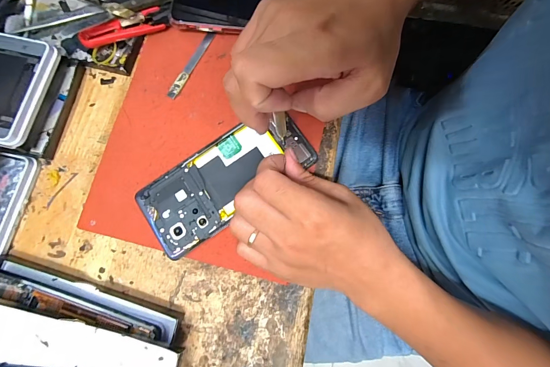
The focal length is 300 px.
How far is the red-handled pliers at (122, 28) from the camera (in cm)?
30.9
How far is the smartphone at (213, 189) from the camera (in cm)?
27.9
